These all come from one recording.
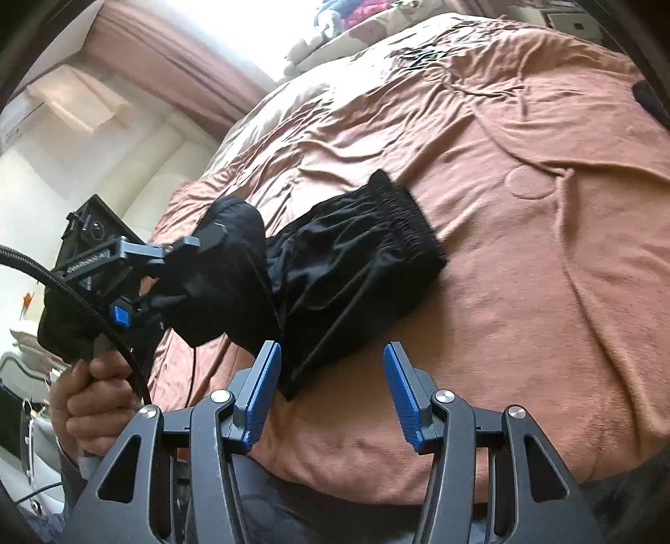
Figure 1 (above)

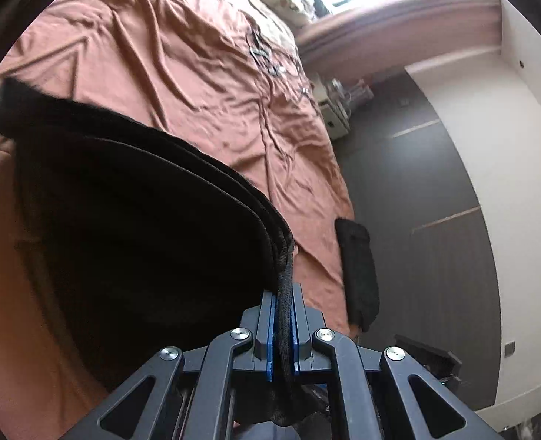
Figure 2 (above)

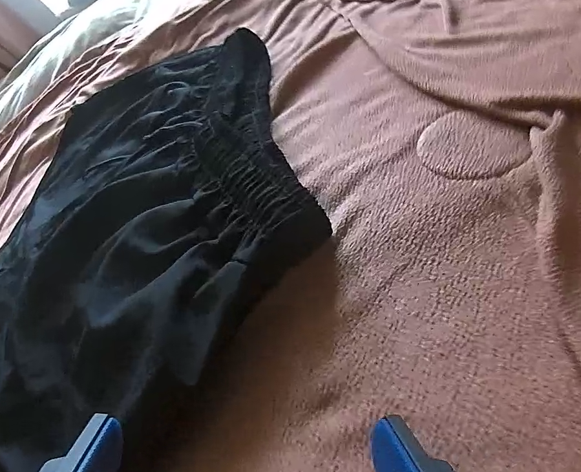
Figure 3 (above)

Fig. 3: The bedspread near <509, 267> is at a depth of 16.0 cm.
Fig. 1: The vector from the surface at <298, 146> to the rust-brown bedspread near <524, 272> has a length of 63.0 cm.
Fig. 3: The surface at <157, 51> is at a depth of 57.8 cm.
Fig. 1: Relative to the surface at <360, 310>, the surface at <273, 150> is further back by 64.0 cm.
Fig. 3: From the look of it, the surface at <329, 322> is 18.3 cm from the camera.
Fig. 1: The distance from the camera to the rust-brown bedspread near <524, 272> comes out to 16.7 cm.
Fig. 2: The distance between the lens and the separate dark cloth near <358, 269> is 55.4 cm.
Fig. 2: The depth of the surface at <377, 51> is 119.3 cm.
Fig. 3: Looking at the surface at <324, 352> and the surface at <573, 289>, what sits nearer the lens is the surface at <573, 289>.
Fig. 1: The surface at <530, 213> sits 18.0 cm from the camera.
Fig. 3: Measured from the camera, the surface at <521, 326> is 14.1 cm away.
